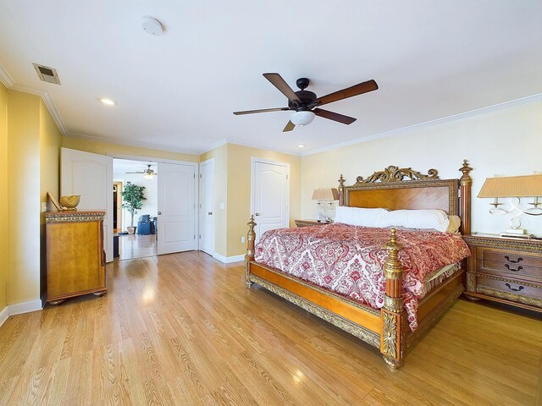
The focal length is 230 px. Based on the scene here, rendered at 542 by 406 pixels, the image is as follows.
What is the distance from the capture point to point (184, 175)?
5.29m

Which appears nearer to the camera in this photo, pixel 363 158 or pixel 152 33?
pixel 152 33

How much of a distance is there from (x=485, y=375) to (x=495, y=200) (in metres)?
2.25

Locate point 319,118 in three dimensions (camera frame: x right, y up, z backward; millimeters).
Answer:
(694, 1202, -3311)

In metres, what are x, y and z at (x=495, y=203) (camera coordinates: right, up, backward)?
(2.83, -0.01, -2.92)

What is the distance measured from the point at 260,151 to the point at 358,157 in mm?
1963

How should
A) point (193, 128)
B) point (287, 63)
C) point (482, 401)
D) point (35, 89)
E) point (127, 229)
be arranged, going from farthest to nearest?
point (127, 229)
point (193, 128)
point (35, 89)
point (287, 63)
point (482, 401)

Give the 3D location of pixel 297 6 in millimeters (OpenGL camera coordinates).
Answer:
(165, 1218, -1437)

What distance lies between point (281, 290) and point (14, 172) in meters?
3.08

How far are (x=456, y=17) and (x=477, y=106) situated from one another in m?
1.94

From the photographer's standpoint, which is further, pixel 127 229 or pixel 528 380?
pixel 127 229

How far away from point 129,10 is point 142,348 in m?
2.44

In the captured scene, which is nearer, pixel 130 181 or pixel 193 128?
pixel 193 128

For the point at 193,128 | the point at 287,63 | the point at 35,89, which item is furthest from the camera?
the point at 193,128

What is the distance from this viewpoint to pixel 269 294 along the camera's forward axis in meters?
3.00

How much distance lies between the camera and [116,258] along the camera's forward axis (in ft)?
15.6

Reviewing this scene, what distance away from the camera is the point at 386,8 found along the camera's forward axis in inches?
56.9

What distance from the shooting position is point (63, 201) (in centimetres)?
289

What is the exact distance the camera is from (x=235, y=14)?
1.50m

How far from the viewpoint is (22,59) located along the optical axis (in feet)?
6.48

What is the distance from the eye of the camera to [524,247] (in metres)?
2.47

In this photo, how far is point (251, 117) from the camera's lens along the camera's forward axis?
10.7 feet

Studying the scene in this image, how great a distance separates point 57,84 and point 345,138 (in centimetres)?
404
